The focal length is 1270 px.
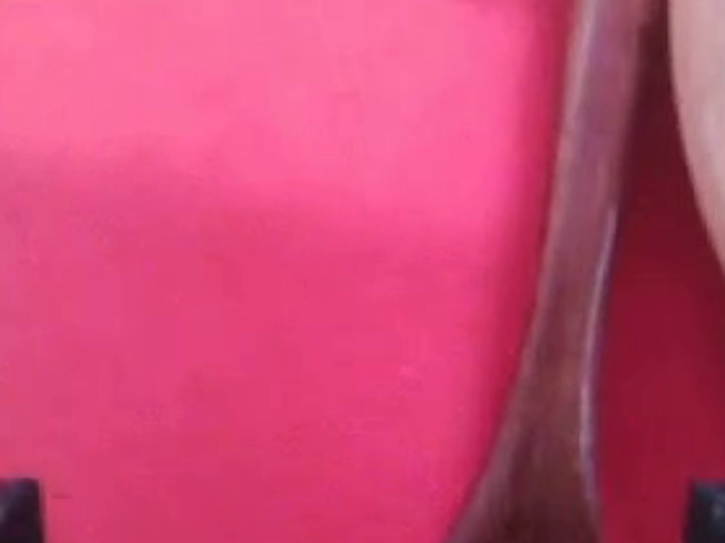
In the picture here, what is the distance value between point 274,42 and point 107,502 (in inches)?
2.23

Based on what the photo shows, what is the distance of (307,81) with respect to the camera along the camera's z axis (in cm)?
15.1

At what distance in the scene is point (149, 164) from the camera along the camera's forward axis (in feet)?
0.491

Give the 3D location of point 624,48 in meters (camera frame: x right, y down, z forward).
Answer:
(0.030, -0.026, 0.147)

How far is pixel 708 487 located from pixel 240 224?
61 millimetres

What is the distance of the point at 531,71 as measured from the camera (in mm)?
150

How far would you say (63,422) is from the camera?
0.146m

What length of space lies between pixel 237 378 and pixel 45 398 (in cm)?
2.2

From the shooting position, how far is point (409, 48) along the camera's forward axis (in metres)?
0.151

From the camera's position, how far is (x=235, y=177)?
0.491 feet

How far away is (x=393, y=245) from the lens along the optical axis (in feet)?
0.486

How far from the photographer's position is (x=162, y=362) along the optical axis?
0.481 ft

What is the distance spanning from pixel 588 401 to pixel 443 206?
0.028 m

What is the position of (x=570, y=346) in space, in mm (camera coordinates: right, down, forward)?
(23, 8, 141)

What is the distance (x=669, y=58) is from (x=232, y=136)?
5.2 centimetres

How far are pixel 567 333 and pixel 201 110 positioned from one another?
0.050 metres

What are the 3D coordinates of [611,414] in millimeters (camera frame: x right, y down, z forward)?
(28, 16, 145)

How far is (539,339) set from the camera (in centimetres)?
14.2
